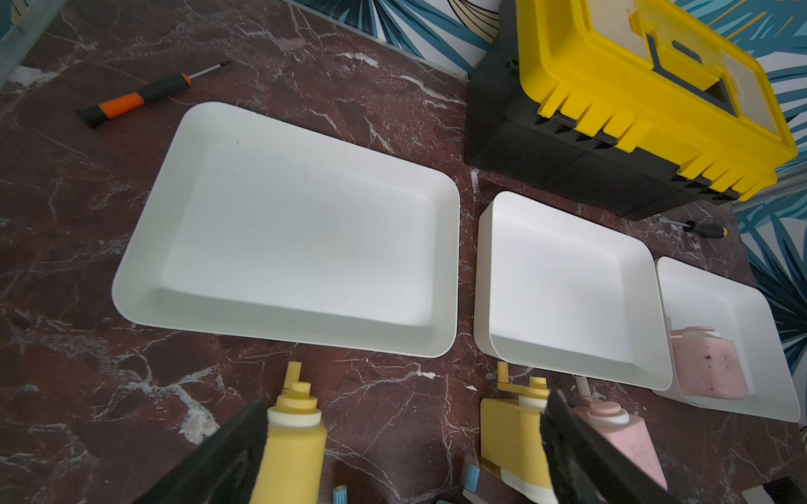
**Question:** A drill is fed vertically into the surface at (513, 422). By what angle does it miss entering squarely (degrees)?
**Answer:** 89

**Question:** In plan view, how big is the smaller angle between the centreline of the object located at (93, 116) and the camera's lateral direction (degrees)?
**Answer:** 42

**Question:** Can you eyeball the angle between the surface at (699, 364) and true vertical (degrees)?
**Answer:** 8

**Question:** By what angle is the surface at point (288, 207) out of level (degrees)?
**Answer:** 1

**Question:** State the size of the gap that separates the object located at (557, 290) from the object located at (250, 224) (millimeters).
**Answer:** 37

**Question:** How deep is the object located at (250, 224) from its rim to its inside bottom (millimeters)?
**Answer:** 37

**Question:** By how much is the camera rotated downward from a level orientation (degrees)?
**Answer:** 64

